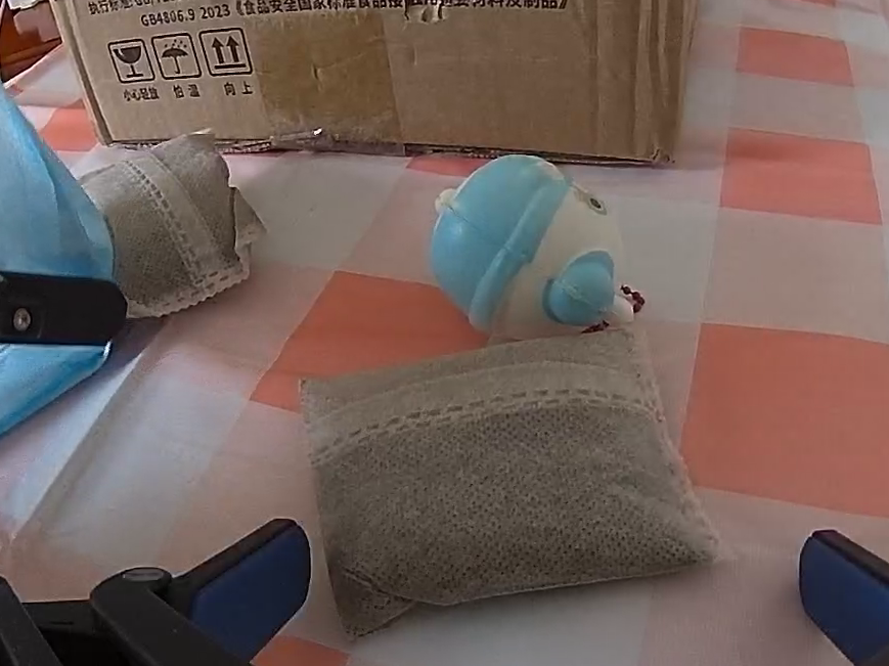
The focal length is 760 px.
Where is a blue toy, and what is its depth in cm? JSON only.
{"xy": [527, 258], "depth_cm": 17.6}
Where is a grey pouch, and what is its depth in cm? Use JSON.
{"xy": [497, 460], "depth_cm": 15.5}
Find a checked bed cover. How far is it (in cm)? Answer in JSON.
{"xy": [807, 266], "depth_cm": 22.1}
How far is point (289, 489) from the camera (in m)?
0.17
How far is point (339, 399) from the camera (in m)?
0.17
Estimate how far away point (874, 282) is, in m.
0.21
